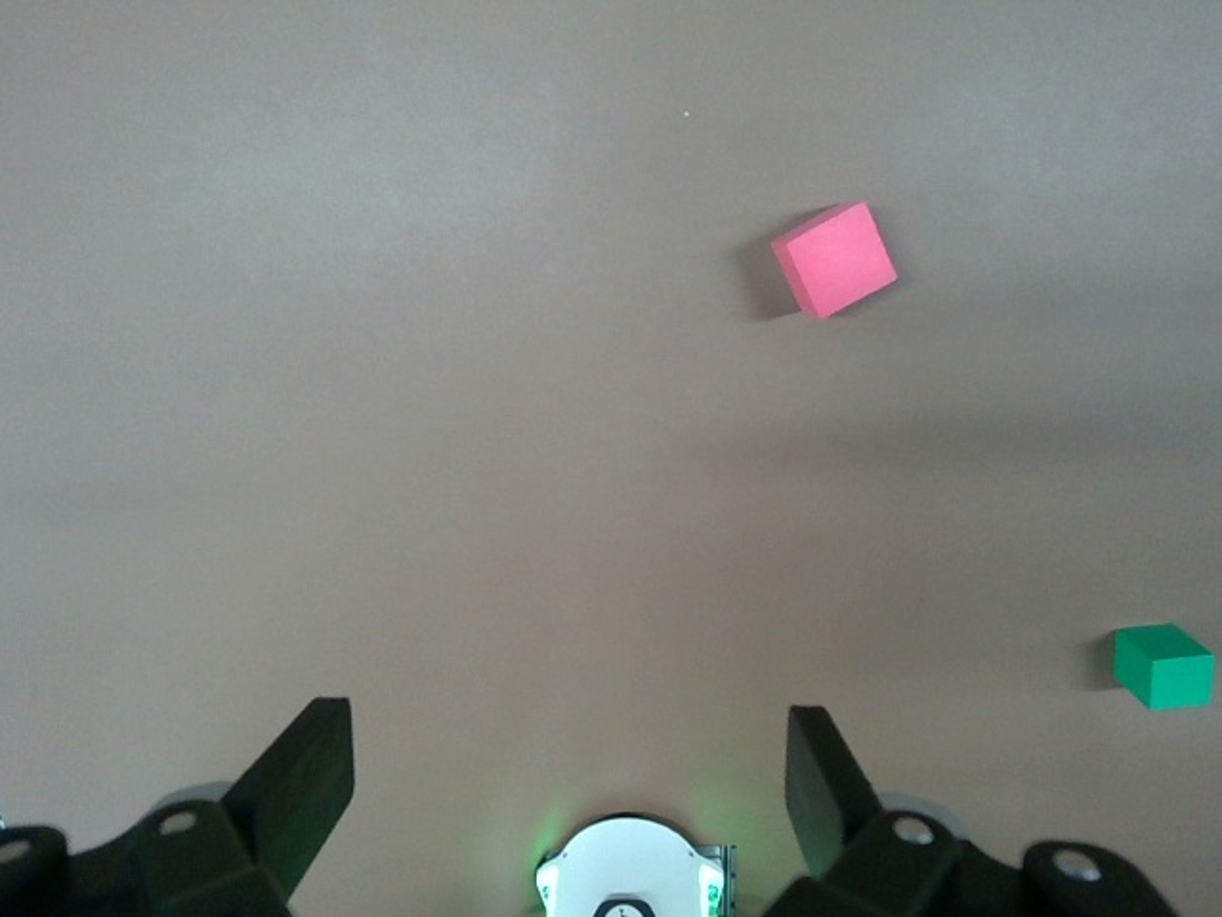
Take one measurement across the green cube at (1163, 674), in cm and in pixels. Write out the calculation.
Physical size: about 7.0 cm
Edges: (1159, 626), (1166, 709)
Size in pixels = sqrt((1166 - 1159)^2 + (709 - 626)^2) = 83 px
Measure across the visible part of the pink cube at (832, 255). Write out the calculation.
Physical size: about 6.3 cm
Edges: (815, 220), (856, 302)
Size in pixels = sqrt((856 - 815)^2 + (302 - 220)^2) = 92 px
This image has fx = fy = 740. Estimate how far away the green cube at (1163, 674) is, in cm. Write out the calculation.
Depth = focal length * physical size / size in pixels = 740 * 7.0 / 83 = 62.4 cm
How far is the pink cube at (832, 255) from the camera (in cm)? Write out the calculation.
Depth = focal length * physical size / size in pixels = 740 * 6.3 / 92 = 50.7 cm
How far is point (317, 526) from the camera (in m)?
0.645
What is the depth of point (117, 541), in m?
0.656
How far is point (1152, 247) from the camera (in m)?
0.553
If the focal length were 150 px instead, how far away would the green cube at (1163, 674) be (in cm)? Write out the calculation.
Depth = focal length * physical size / size in pixels = 150 * 7.0 / 83 = 12.7 cm
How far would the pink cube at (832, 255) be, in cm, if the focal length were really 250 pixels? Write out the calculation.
Depth = focal length * physical size / size in pixels = 250 * 6.3 / 92 = 17.1 cm
